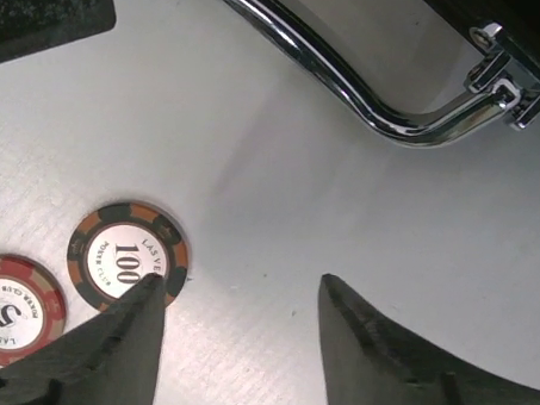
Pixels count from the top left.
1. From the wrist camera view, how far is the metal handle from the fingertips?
Around 6.8 centimeters.
